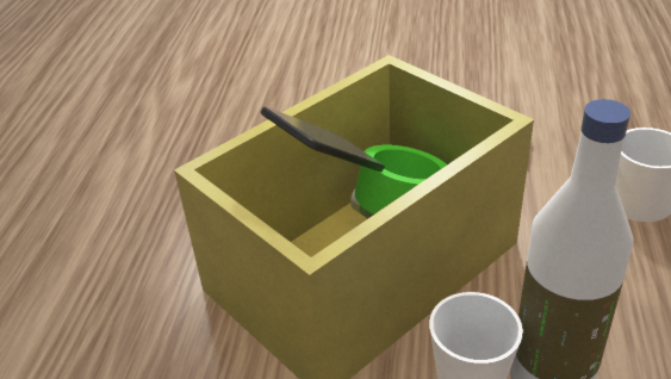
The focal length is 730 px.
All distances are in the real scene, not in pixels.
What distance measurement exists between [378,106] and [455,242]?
0.207m

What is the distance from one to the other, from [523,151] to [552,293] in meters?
0.206

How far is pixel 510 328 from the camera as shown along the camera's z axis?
0.654 metres

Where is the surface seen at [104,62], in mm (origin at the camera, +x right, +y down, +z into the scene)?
(-396, -218, 1236)

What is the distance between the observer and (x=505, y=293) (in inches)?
31.07

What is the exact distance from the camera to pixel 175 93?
1.144 meters

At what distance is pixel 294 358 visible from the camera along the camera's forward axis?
69.9 centimetres

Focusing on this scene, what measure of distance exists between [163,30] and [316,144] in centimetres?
77.1

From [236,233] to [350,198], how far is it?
27.1 centimetres

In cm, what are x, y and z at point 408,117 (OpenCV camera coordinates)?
(8.5, -8.5, 86.3)

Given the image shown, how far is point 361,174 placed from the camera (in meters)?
0.806

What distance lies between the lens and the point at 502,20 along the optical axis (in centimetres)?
127.0

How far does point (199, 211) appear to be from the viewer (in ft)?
2.320

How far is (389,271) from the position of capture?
674 mm

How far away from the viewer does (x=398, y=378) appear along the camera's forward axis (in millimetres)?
712

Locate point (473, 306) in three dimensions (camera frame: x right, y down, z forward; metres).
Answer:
(0.126, 0.107, 0.674)

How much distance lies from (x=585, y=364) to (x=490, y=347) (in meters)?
0.088
